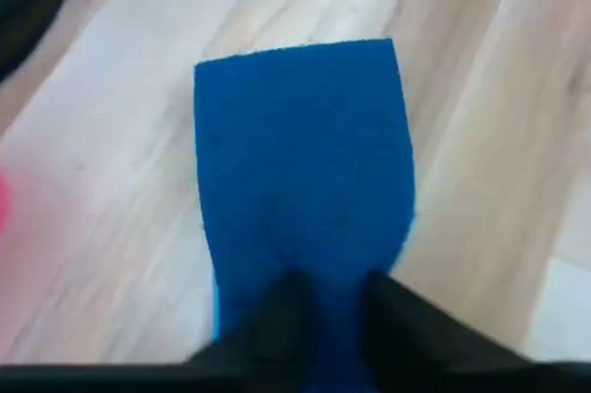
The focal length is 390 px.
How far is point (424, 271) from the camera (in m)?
0.098
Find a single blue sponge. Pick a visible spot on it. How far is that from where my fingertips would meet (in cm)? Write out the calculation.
Where the fingertips would meet: pixel (336, 288), depth ≈ 11.0 cm
Single blue sponge: pixel (303, 228), depth ≈ 9.9 cm
Ahead = object depth - fingertip depth = 9.9 - 11.0 = -1.1 cm
Right of the fingertips ≈ -0.9 cm
Down from the fingertips ≈ -1.7 cm
Distance = √(ahead² + right² + down²) = √((-1.1)² + (-0.9)² + (-1.7)²) = 2.2 cm
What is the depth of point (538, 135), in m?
0.107
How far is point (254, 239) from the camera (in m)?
0.099
